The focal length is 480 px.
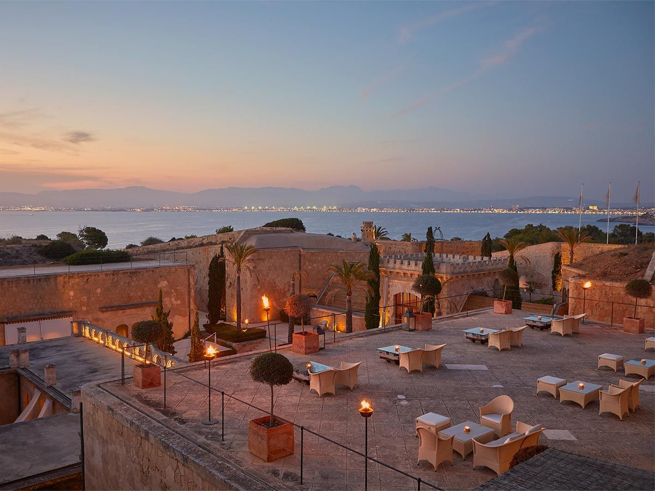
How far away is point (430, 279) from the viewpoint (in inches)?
669

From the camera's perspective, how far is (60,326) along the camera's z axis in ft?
83.8

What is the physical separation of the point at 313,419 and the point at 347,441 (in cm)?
115

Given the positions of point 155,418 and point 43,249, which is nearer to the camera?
point 155,418

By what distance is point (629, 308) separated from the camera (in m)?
21.9

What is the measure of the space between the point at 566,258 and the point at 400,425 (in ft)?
126

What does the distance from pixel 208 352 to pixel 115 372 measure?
6.42 m

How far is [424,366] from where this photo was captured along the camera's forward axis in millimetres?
12781

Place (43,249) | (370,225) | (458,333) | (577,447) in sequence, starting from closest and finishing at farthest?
(577,447) → (458,333) → (43,249) → (370,225)

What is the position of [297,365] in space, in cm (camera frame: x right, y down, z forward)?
(-77, 306, 1225)

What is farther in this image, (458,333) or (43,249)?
(43,249)

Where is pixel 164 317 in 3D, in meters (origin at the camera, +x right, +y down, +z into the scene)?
(-8.08, 3.55, 23.69)

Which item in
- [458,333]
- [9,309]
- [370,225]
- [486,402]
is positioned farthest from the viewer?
[370,225]

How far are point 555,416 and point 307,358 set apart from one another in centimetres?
650

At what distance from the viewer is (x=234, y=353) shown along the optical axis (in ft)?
87.5

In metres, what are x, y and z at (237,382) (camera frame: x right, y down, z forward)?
(-2.15, 3.27, 11.43)

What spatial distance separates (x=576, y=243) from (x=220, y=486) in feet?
132

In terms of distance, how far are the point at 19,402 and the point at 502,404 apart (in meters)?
17.0

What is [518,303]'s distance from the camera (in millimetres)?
29312

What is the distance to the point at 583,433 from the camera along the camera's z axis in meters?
8.82

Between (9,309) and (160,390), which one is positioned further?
(9,309)

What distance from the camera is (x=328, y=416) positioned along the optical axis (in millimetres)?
9578

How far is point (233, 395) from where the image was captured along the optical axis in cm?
1061
